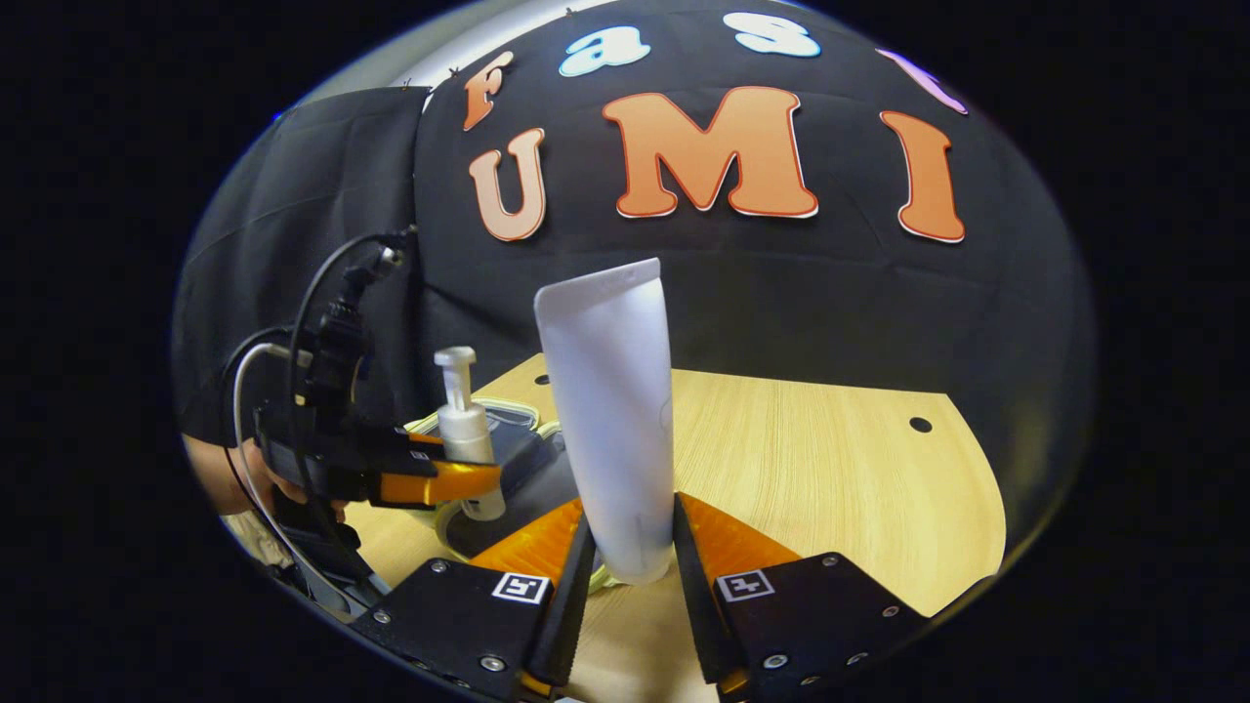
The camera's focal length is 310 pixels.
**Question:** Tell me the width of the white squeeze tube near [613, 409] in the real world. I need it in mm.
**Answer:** 34 mm

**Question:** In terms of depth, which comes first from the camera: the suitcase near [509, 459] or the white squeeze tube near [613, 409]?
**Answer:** The white squeeze tube

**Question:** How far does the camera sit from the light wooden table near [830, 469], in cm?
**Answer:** 37.1 cm

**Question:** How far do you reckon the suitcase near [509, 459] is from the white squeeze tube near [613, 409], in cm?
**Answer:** 38.0 cm

